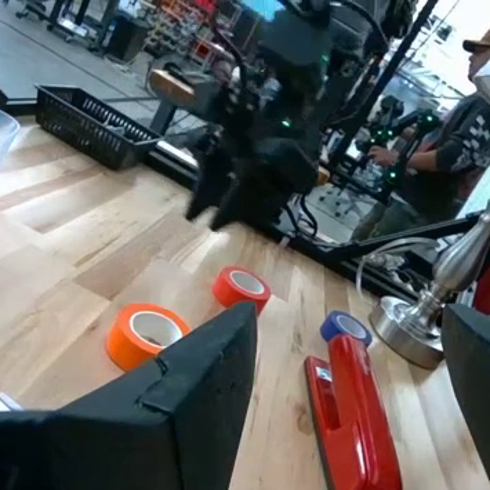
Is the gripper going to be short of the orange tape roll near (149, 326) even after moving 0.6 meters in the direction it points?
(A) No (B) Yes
A
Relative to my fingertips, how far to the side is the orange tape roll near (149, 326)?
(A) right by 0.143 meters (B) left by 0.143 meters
B
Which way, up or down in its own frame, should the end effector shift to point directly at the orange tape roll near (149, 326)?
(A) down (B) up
A
